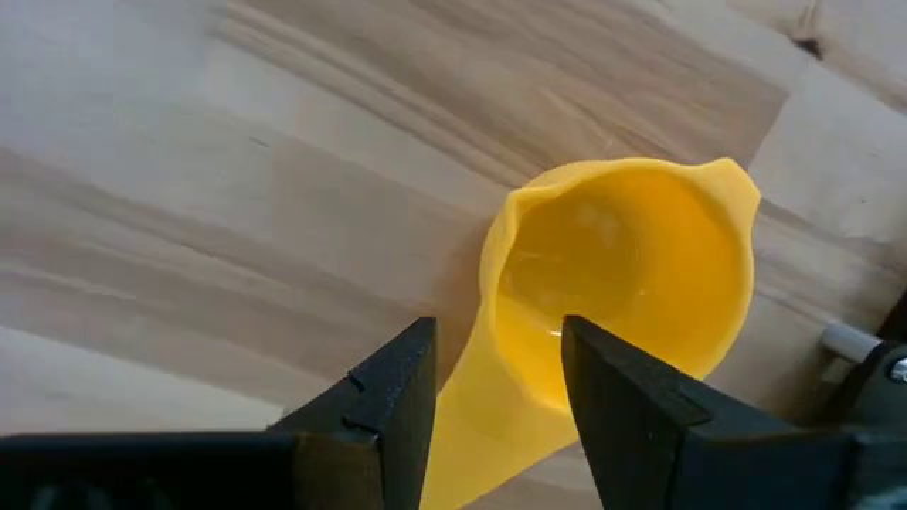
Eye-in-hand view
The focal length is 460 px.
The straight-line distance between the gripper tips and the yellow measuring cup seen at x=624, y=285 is 2.5 inches.
